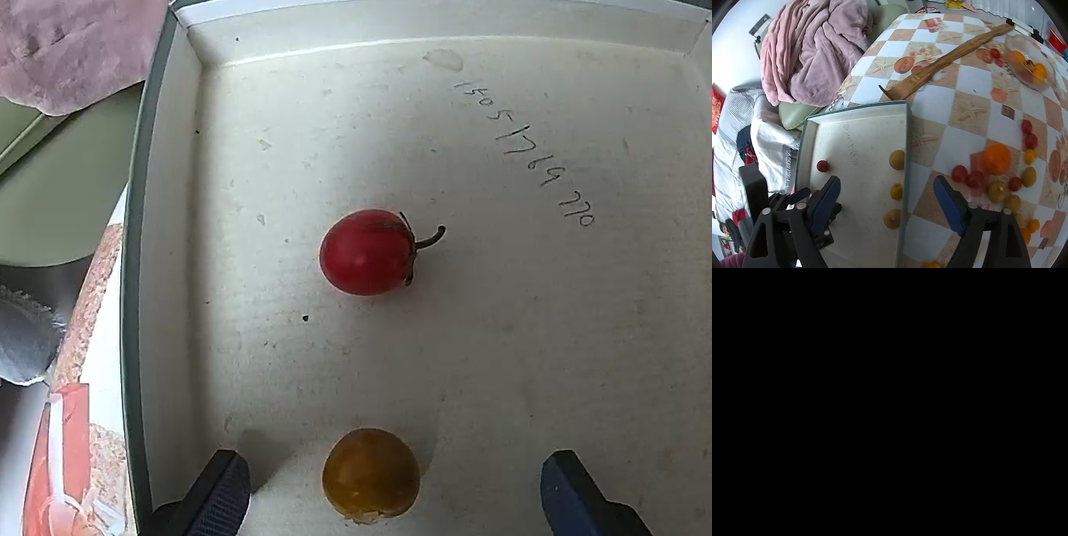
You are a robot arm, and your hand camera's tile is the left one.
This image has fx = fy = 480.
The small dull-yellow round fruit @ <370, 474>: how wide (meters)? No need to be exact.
0.02
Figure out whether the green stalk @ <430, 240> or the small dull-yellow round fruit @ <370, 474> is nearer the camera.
small dull-yellow round fruit
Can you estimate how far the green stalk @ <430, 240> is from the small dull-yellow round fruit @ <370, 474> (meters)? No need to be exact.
0.07
